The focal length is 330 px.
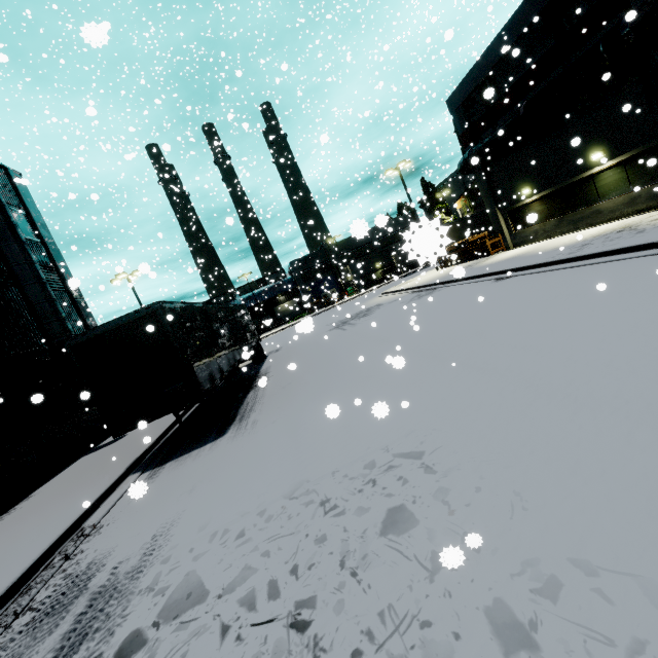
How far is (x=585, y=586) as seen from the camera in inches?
86.2

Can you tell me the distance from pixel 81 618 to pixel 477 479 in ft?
16.6

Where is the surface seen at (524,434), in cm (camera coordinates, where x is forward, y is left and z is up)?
(391, -233, -125)

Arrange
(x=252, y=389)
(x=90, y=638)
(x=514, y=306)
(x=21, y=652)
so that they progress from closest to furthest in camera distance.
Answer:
(x=90, y=638) < (x=21, y=652) < (x=514, y=306) < (x=252, y=389)

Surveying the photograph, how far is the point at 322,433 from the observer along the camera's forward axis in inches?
253

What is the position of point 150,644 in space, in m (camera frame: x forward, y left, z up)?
(3.24, 1.76, -3.10)

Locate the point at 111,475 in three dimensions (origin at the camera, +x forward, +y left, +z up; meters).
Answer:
(8.94, 5.91, -3.98)

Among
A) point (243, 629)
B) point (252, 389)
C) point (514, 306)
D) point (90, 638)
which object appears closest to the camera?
point (243, 629)

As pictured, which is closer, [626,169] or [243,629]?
[243,629]

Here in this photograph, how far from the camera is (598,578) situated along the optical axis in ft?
7.22

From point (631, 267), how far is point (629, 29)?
9.73 m

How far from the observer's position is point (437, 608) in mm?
2439

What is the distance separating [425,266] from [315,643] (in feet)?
170

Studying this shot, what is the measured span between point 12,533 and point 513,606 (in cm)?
1059

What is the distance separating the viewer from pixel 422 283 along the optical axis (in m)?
25.0

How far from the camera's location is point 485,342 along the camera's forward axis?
7.48m

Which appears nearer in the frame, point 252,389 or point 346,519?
point 346,519

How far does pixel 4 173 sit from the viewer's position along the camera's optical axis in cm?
1725

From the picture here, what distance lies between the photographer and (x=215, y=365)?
36.0ft

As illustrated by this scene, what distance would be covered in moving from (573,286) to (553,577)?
28.7ft

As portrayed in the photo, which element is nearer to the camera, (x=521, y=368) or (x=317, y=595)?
(x=317, y=595)

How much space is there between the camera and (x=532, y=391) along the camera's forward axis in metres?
4.75

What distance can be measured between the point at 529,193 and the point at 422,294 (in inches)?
336
